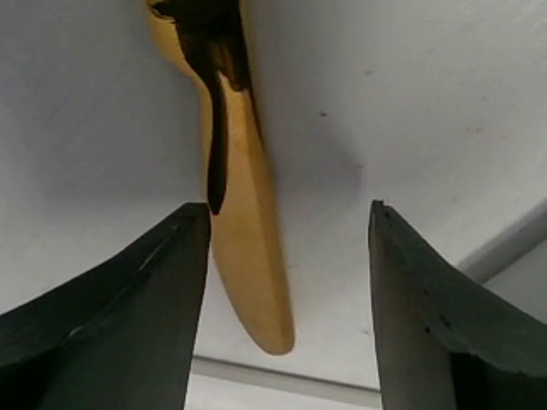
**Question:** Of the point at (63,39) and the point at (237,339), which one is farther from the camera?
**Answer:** The point at (237,339)

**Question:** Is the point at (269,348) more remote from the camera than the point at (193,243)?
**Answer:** Yes

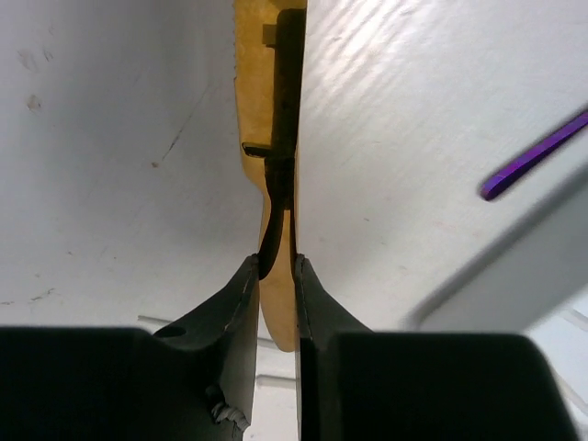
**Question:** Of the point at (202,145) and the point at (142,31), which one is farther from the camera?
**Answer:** The point at (202,145)

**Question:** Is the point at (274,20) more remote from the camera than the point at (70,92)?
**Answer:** No

